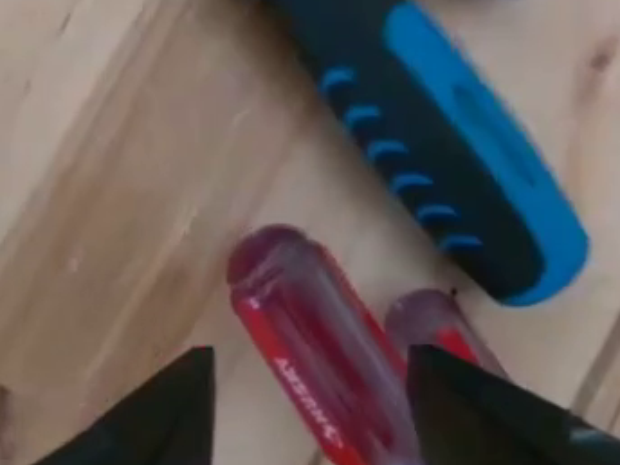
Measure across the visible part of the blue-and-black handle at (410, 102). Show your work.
Real size ≈ 3.1 cm
Edges: (357, 145), (465, 60)
Apparent size = √((465 − 357)² + (145 − 60)²) = 137 px
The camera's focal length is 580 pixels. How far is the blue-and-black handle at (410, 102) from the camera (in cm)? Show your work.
Depth = focal length × real size / apparent size = 580 × 3.1 / 137 = 13.1 cm
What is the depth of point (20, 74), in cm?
14.2
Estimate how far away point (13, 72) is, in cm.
14.2
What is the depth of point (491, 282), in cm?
15.0
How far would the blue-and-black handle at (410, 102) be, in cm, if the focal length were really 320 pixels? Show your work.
Depth = focal length × real size / apparent size = 320 × 3.1 / 137 = 7.2 cm
